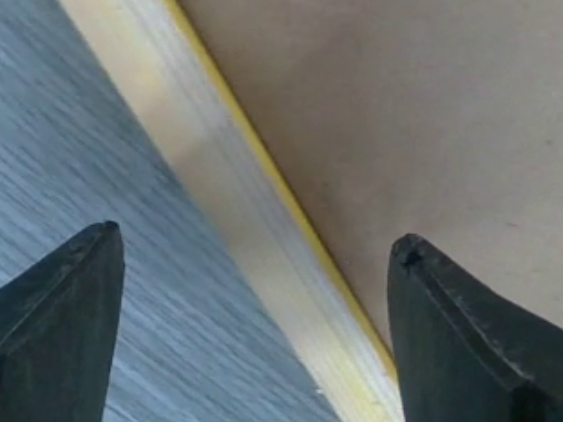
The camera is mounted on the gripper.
Let me know the depth of the surface at (46, 75). (in inches)

5.9 inches

Could you estimate how far the surface at (435, 335) is from the camera in inches?

4.3 inches

So which is further, the surface at (350, 332) or the surface at (198, 4)?

the surface at (350, 332)

Could you tell me how far apart the surface at (290, 272) and the surface at (435, 335) really are in inches?

2.0 inches

Please report the distance between the lens and the surface at (525, 40). (in inches)

5.8 inches

How far does the surface at (227, 104) lie from the point of view of this shot in inches?

5.4 inches

How far does the camera sit from the surface at (290, 272) in inches?

6.1 inches

